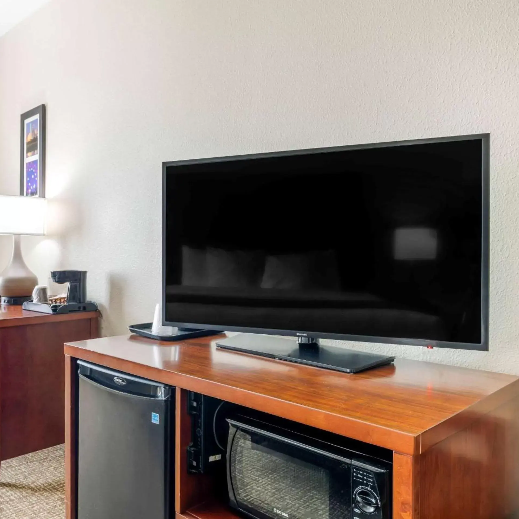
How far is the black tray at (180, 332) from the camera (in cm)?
185.0
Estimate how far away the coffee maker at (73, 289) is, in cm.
258.8
